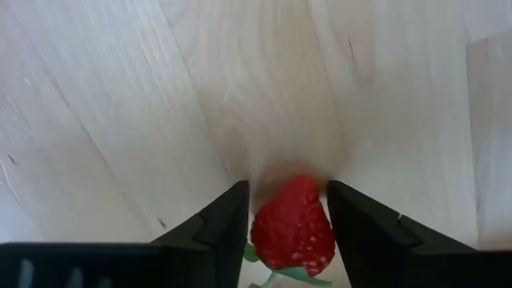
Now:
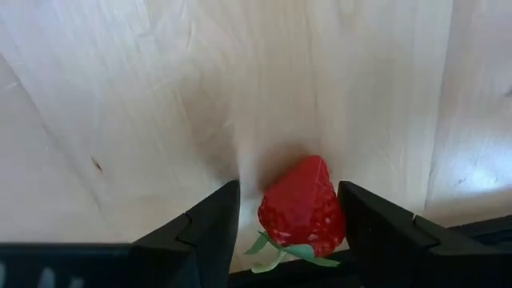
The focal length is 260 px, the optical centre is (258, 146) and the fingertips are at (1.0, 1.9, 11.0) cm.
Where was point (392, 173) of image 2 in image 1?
[432, 207]
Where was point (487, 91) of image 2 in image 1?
out of view
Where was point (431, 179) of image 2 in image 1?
[480, 214]
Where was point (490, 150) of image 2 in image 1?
out of view
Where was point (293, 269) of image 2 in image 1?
out of view
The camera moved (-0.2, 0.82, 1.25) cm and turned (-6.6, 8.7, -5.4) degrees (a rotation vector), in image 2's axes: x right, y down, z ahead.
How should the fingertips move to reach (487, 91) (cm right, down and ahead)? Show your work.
Same point in image 1: out of view, so can't triangulate
Estimated depth ≈ 9.7 cm
Right of the camera = (x − centre x) × depth ÷ focal length = (487 − 258) × 9.7 ÷ 260 = 8.5 cm
Down from the camera = (y − centre y) × depth ÷ focal length = (91 − 146) × 9.7 ÷ 260 = -2.1 cm
From the fingertips = (right, down, depth) − fingertips = (8.5, -2.1, 9.7) − (1.0, 1.9, 11.0) = (7.5, -4.0, -1.3) cm
Would the fingertips close on that exact spot? no
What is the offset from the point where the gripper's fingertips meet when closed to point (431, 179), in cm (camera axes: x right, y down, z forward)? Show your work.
Same point in image 1: (480, 214)
Lens distortion: small
Without the rotation = (480, 214) rotated by (6.6, -8.7, 5.4) degrees = (410, 194)
Disparity in x = 410 − 431 = -21 px
Pixels from centre = 410 − 258 = 152 px
Depth = (focal length × move right − pixels from centre × move ahead) ÷ disparity = (260 × (-0.2) − 152 × 1.25) ÷ (-21) = (-52 − 190) ÷ (-21) = -242 ÷ (-21) = 11.5 cm
Right of the camera ≈ 7.8 cm
Down from the camera ≈ 1.5 cm
From the fingertips = (right, down, depth) − fingertips = (7.8, 1.5, 11.5) − (1.0, 1.9, 11.0) = (6.8, -0.4, 0.5) cm
Would the fingertips close on that exact spot? no
